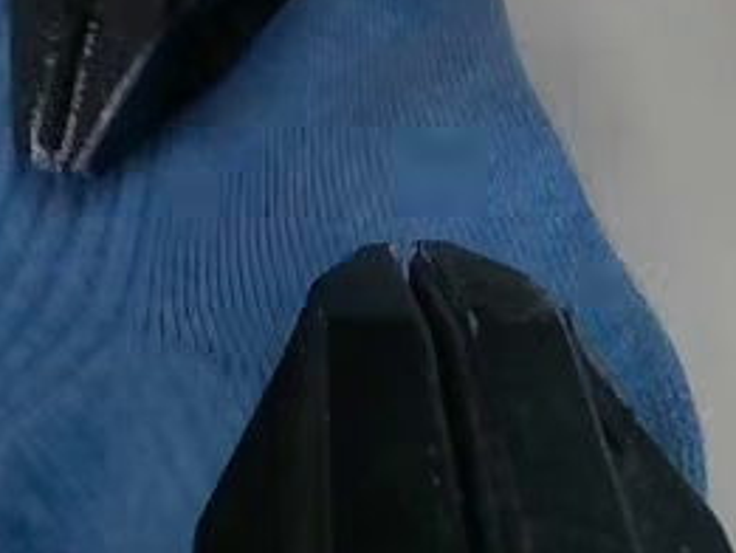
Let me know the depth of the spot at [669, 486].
69 millimeters.
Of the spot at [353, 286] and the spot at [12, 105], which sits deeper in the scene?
The spot at [12, 105] lies farther out.
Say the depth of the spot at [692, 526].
67 millimeters or so.
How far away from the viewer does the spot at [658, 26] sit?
Looks like 162 millimeters.
